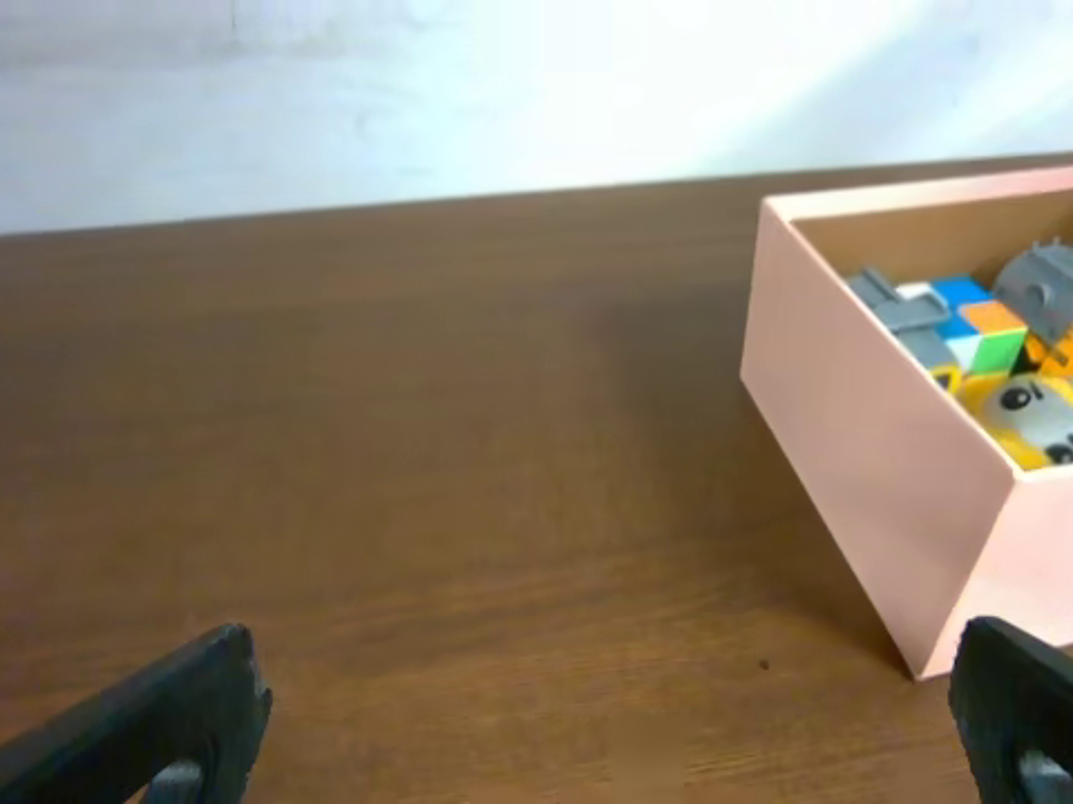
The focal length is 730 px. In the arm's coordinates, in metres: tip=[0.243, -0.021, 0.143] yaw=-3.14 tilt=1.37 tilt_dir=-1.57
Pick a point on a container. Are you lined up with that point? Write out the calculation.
Container: pixel (904, 514)
Spot straight below the gripper: below the image
Gap right in the image ≈ 0.102 m
Gap up in the image ≈ 0.122 m
Image right, in the arm's axes = (cos(yaw), sin(yaw)) = (cos(-3.14), sin(-3.14)) = (-1.000, -0.002)
Image up, in the arm's axes = (-sin(yaw), cos(yaw)) = (0.002, -1.000)
Move = gap right × image right + gap up × image up = 0.102 × (-1.000, -0.002) + 0.122 × (0.002, -1.000) = (-0.102, -0.122) m
Goal = tip + move = (0.243, -0.021) + (-0.102, -0.122) = (0.141, -0.143) m
Distance to move = √((-0.102)² + (-0.122)²) = 0.159 m
Lined up (within 0.02 m)? 0.159 ≥ 0.02, so no
